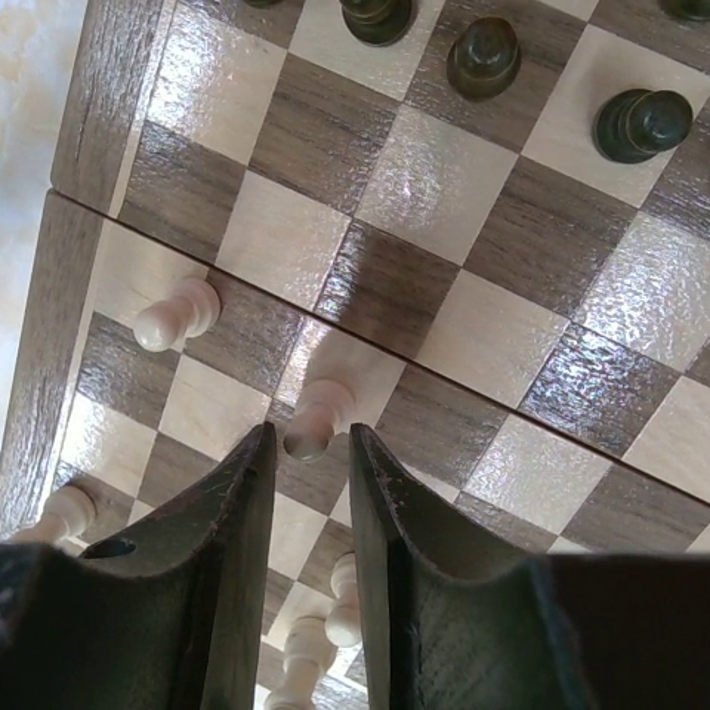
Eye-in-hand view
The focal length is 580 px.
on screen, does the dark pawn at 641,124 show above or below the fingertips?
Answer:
above
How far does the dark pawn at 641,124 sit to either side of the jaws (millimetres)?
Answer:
right: 62
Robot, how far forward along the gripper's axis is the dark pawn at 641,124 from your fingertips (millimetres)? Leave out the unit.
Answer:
22
